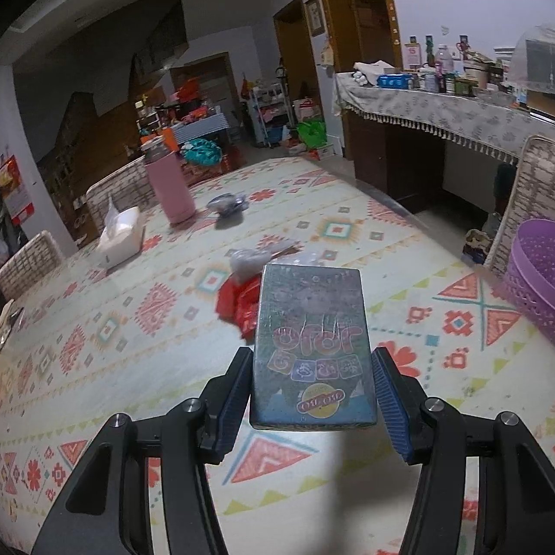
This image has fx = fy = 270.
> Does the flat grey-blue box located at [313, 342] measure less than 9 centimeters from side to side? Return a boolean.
true
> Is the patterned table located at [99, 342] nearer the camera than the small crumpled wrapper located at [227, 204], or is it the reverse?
patterned table
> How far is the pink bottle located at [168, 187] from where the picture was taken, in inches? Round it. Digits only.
18
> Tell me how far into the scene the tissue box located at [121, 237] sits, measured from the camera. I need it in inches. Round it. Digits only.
16
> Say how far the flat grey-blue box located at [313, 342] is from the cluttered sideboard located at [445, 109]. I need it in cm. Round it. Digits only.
117
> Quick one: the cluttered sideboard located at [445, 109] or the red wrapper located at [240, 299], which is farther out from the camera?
cluttered sideboard
